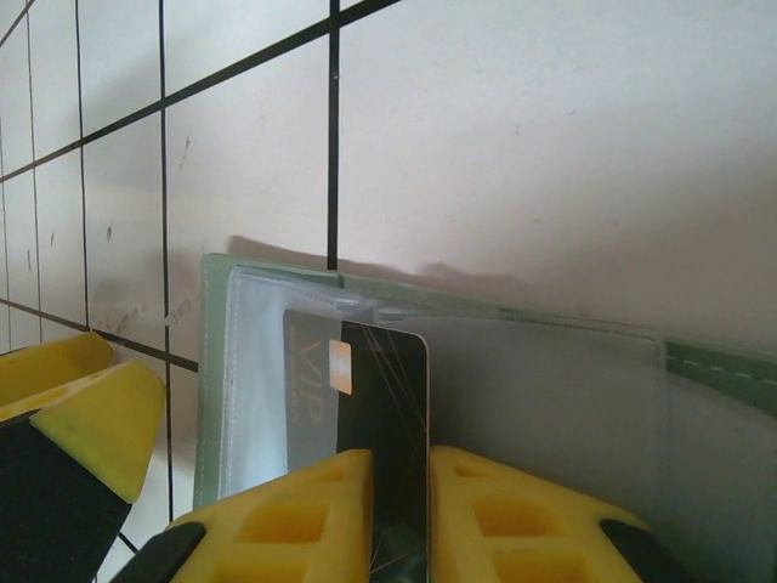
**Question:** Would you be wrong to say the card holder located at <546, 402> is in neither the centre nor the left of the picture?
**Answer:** no

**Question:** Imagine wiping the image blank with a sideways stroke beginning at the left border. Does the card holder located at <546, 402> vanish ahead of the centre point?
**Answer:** no

